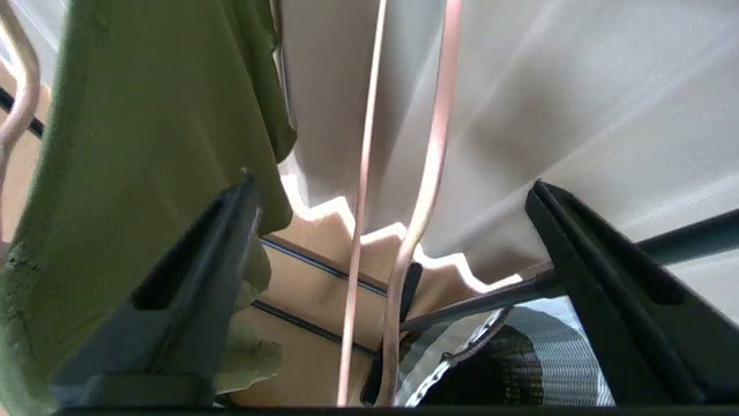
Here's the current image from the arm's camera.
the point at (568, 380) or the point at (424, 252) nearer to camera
the point at (568, 380)
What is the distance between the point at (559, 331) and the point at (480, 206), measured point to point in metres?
0.318 m
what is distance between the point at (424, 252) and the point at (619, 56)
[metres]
0.740 m
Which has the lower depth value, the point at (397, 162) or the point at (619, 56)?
the point at (619, 56)
